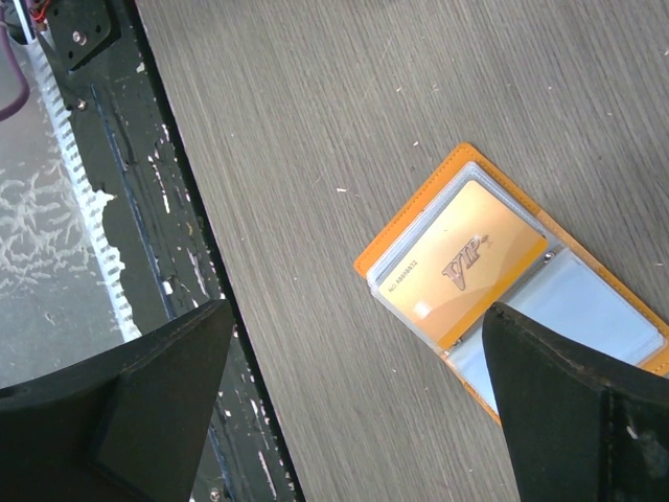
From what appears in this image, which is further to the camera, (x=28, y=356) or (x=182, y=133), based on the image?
(x=28, y=356)

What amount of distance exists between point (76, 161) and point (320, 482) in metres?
0.345

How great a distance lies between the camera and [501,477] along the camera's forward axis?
26.5 cm

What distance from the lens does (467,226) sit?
0.243 meters

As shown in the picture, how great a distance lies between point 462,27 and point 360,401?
0.241m

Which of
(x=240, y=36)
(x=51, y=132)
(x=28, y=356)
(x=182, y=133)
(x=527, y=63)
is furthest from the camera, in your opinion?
(x=28, y=356)

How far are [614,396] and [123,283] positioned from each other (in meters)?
0.405

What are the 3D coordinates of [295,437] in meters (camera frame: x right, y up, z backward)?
(-0.029, -0.139, -0.336)

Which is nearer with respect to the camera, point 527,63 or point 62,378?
point 62,378

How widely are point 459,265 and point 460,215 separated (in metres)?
0.027

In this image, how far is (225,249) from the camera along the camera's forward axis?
0.350 m

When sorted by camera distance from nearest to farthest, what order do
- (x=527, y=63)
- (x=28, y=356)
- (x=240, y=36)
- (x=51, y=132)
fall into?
(x=527, y=63), (x=240, y=36), (x=51, y=132), (x=28, y=356)

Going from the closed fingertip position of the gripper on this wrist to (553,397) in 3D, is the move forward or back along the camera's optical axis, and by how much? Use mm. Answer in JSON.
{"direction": "back", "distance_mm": 57}

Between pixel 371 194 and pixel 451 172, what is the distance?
0.055m

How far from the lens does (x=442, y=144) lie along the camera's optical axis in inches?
10.35

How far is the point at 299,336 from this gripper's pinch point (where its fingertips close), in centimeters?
18.4

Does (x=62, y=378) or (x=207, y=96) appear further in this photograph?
(x=207, y=96)

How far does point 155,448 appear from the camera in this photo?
0.098 metres

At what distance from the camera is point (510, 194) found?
24.1 centimetres

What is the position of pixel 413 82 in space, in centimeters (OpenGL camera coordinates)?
(4.8, 10.1, -26.8)

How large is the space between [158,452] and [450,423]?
0.219 m

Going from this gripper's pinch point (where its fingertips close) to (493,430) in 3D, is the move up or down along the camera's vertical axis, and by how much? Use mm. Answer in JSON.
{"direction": "down", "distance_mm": 88}

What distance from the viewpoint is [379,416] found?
0.301 metres

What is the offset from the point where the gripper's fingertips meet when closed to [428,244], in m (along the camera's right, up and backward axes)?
(0.047, 0.024, -0.105)

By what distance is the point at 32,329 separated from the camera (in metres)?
0.480

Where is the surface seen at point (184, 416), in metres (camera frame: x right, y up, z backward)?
(-0.037, -0.041, -0.114)

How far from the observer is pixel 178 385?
0.110m
